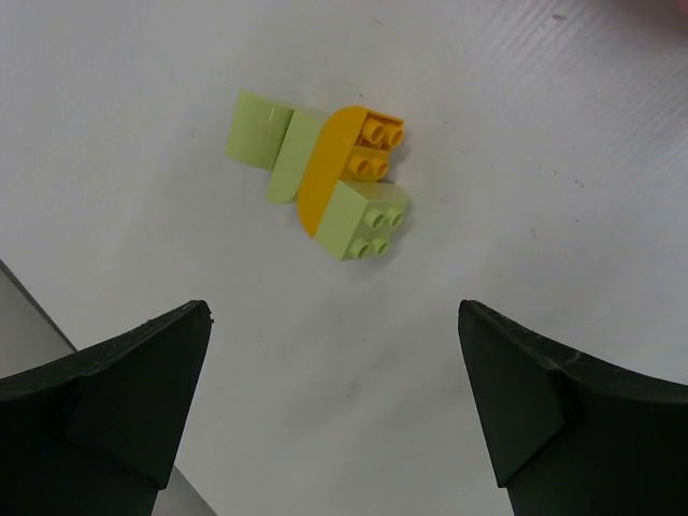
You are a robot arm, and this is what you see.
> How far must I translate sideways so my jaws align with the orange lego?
Right by 0.4 inches.
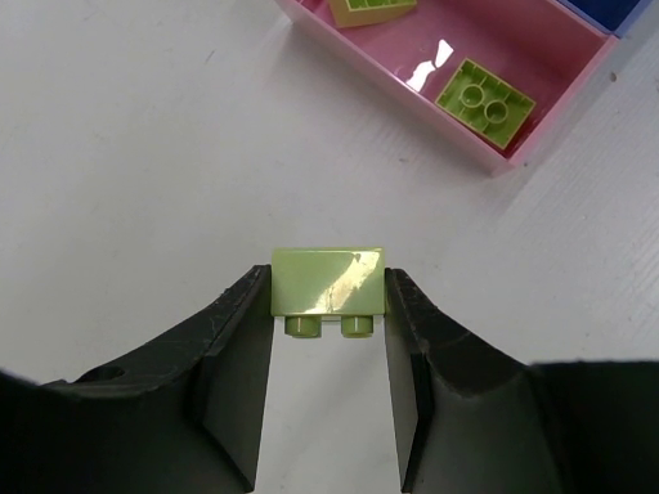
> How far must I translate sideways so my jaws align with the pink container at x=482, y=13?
Right by 3.3 inches.
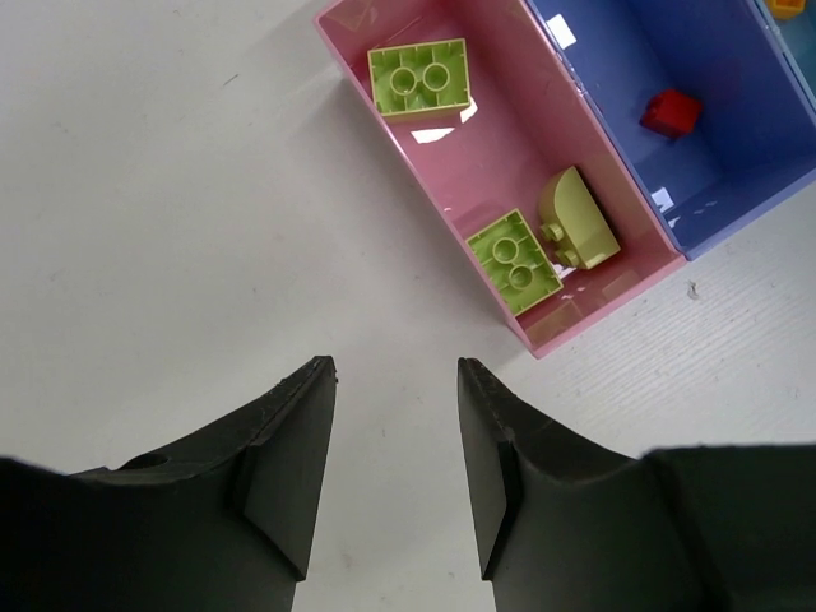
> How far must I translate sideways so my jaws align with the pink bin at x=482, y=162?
Right by 1.8 inches.
